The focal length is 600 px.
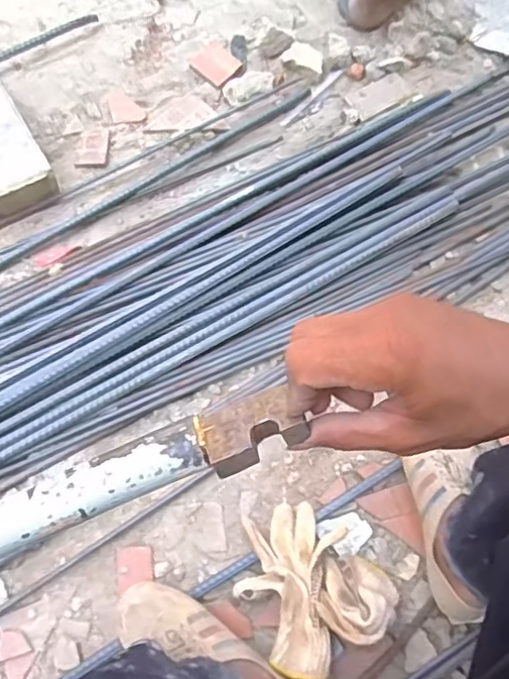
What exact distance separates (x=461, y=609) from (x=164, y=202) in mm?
686

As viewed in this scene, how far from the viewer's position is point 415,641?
0.696 metres

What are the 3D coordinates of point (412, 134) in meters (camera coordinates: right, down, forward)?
(0.249, -0.321, 0.946)

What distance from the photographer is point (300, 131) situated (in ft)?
3.216

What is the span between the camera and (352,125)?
969 millimetres

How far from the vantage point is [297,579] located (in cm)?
69.1

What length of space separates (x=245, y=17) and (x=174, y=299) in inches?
21.77

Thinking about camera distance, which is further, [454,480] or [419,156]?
[419,156]

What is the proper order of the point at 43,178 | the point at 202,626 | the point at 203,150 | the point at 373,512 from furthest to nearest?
the point at 203,150, the point at 43,178, the point at 373,512, the point at 202,626

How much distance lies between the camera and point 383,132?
3.107ft

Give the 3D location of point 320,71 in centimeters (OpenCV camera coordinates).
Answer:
(11.1, -45.4, 102.2)

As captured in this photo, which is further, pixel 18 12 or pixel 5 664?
pixel 18 12

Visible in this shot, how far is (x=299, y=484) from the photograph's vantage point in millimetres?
766

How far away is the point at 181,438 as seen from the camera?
1.066ft

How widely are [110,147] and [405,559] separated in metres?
0.743

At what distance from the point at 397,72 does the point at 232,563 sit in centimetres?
82.1

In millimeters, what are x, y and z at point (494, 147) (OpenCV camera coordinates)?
(379, -302, 949)

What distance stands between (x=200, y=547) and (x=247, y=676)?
178 millimetres

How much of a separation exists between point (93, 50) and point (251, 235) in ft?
1.504

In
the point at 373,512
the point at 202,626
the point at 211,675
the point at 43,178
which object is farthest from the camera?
the point at 43,178

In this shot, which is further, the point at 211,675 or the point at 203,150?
the point at 203,150

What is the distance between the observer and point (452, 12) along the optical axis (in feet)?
3.502

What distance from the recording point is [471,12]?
1.064 metres
